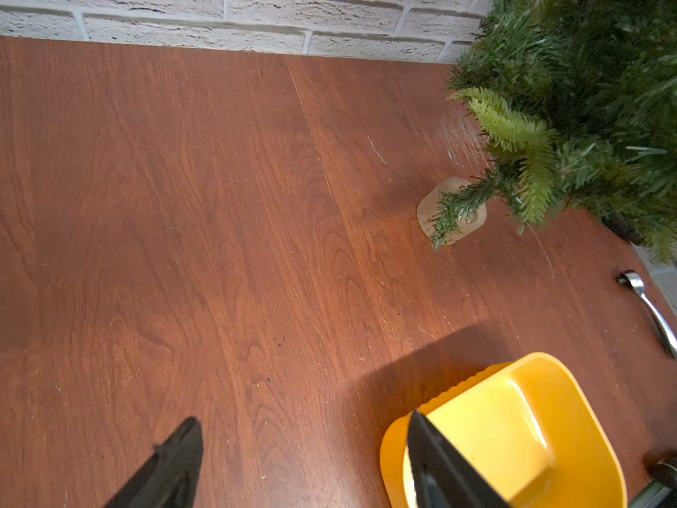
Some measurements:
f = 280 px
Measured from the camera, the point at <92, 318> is 9.4 inches away.
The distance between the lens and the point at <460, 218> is 13.3 inches.
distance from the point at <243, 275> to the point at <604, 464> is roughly 16.6 inches
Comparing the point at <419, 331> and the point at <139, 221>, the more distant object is the point at <419, 331>.
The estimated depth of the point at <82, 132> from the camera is 11.5 inches.
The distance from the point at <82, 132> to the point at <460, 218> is 17.1 inches.
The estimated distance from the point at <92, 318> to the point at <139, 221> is 3.9 inches.
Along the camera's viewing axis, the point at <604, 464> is 12.7 inches out.
